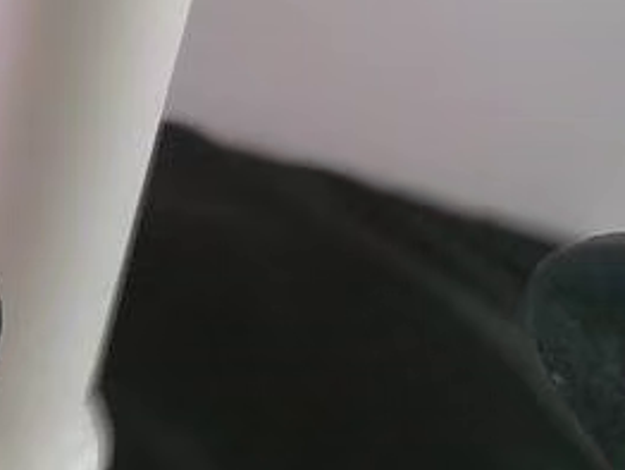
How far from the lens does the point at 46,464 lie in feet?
0.63

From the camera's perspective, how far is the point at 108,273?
185 mm

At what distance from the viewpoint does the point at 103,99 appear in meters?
0.16

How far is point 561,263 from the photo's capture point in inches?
3.92

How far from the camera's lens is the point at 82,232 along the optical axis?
17.5 cm
